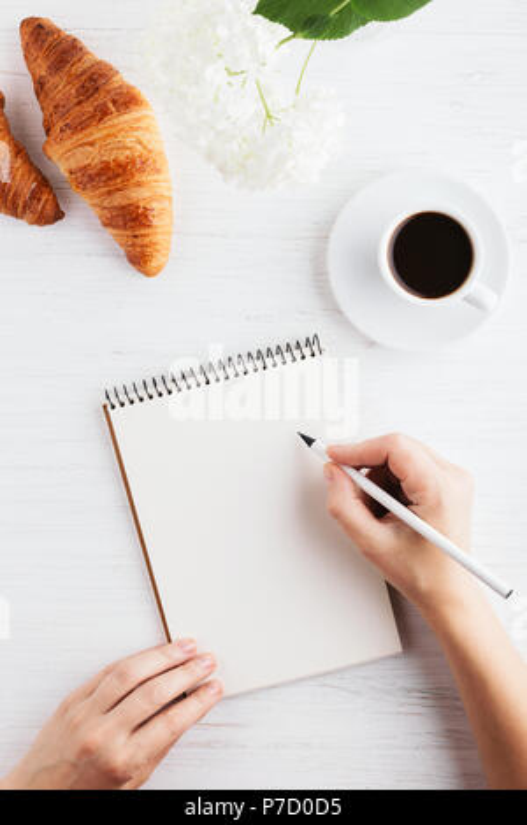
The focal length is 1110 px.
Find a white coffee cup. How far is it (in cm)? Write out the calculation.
Position in the image: (462, 290)
Edge pixels: (383, 232), (496, 299)
Size in pixels = sqrt((496 - 383)**2 + (299 - 232)**2) = 131 px
Physical size ~ 8.1 cm
Distance from the camera = focal length * physical size / size in pixels = 1110 * 8.1 / 131 = 68.6 cm
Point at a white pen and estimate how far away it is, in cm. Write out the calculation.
Position in the image: (413, 520)
Edge pixels: (299, 432), (510, 595)
Size in pixels = sqrt((510 - 299)**2 + (595 - 432)**2) = 267 px
Physical size ~ 16.8 cm
Distance from the camera = focal length * physical size / size in pixels = 1110 * 16.8 / 267 = 69.8 cm
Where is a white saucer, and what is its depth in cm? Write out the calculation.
Position in the image: (366, 269)
Edge pixels: (383, 344), (436, 174)
Size in pixels = sqrt((436 - 383)**2 + (344 - 174)**2) = 178 px
Physical size ~ 11.8 cm
Distance from the camera = focal length * physical size / size in pixels = 1110 * 11.8 / 178 = 73.6 cm
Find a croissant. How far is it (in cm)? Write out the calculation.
Position in the image: (102, 141)
Edge pixels: (39, 18), (166, 262)
Size in pixels = sqrt((166 - 39)**2 + (262 - 18)**2) = 275 px
Physical size ~ 17.6 cm
Distance from the camera = focal length * physical size / size in pixels = 1110 * 17.6 / 275 = 71.0 cm
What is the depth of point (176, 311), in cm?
76.3
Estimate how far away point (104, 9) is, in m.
0.75
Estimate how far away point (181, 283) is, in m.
0.76
